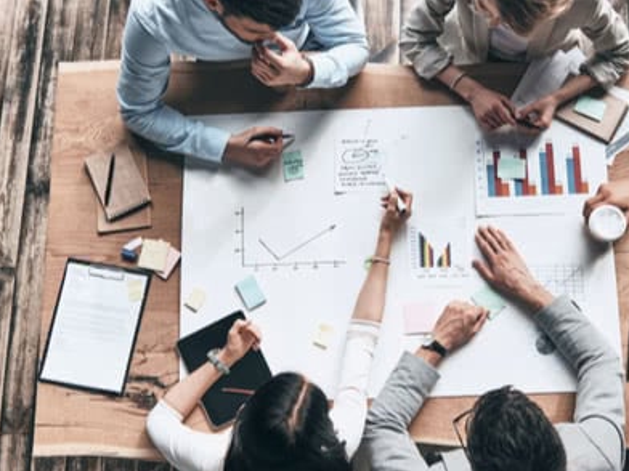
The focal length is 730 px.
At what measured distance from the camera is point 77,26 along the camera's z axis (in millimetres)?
2810

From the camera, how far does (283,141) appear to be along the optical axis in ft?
5.95

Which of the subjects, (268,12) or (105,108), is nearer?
(268,12)

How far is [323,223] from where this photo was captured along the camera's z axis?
5.82 feet

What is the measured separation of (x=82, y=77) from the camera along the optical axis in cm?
192

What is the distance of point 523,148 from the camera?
5.76 ft

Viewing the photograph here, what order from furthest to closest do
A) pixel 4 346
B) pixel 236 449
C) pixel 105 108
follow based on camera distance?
1. pixel 4 346
2. pixel 105 108
3. pixel 236 449

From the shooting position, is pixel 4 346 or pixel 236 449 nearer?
pixel 236 449

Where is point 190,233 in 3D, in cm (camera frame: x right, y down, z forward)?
(-29, -1, 179)

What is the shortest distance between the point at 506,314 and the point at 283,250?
547 millimetres

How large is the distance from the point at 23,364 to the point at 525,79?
1922mm

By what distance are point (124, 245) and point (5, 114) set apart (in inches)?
50.0

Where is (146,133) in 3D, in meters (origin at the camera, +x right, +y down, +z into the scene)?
(-0.39, -0.24, 1.81)

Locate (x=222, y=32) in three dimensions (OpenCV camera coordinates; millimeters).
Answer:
(-218, -487, 1792)

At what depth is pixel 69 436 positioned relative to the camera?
5.75ft

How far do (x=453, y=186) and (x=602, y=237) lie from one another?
372mm

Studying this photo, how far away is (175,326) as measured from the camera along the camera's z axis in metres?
1.77

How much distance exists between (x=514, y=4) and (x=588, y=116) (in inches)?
14.6

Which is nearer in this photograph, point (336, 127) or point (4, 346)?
point (336, 127)

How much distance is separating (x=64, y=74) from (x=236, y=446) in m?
1.03

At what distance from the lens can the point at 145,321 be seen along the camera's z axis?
178cm

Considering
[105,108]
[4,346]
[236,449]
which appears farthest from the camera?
[4,346]

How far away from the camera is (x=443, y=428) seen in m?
1.65
